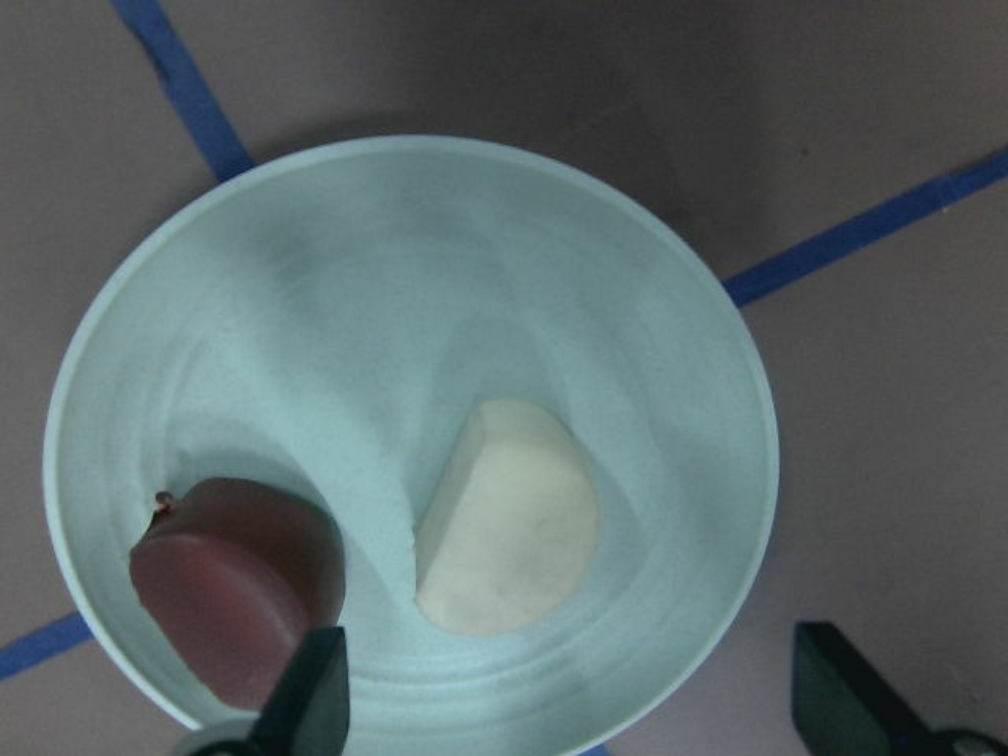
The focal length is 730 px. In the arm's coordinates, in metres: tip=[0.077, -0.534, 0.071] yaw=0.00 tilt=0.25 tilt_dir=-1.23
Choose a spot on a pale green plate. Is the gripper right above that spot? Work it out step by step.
Pale green plate: pixel (303, 337)
Where the gripper would land: (544, 558)
Offset right in the image ≈ -0.064 m
Offset up in the image ≈ 0.052 m
Image right, in the arm's axes = (cos(yaw), sin(yaw)) = (cos(0.00), sin(0.00)) = (1.000, 0.000)
Image up, in the arm's axes = (-sin(yaw), cos(yaw)) = (0.000, 1.000)
Move = offset right × image right + offset up × image up = -0.064 × (1.000, 0.000) + 0.052 × (0.000, 1.000) = (-0.064, 0.052) m
New position = tip + move = (0.077, -0.534) + (-0.064, 0.052) = (0.013, -0.482) m
Distance to move = √((-0.064)² + 0.052²) = 0.082 m
Lined up (within 0.02 m)? 0.082 ≥ 0.02, so no
